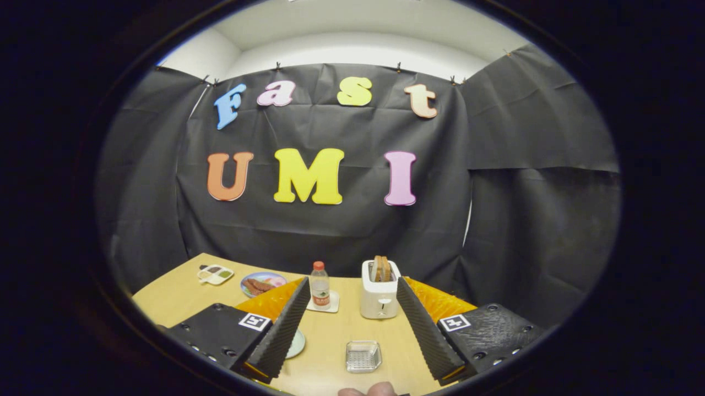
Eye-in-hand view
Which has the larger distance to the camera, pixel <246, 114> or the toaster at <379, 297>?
pixel <246, 114>
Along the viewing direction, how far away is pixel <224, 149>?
roughly 80.5 centimeters
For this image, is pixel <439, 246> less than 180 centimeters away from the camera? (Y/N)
Y
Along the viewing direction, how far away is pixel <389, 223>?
roughly 89.0 centimeters
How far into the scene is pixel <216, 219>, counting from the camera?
roughly 80.9 centimeters
